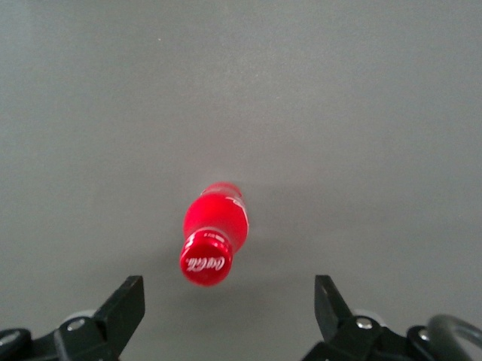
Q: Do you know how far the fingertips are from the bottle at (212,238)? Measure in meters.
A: 0.025 meters
